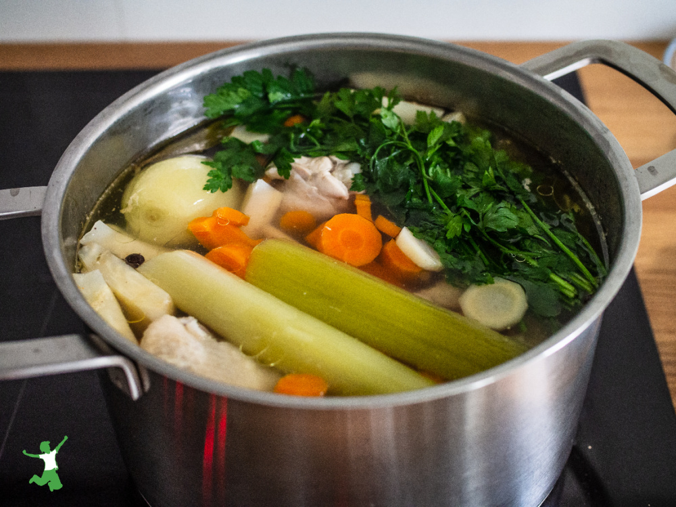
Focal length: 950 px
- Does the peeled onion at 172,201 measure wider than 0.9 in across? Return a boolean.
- true
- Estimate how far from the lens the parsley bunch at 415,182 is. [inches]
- Looks like 17.7 in.
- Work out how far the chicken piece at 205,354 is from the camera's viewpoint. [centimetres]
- Somewhere near 37.7 cm.
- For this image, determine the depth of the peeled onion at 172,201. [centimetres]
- I'd say 44.7 cm.
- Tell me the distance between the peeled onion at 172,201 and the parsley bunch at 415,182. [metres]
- ~0.114 m
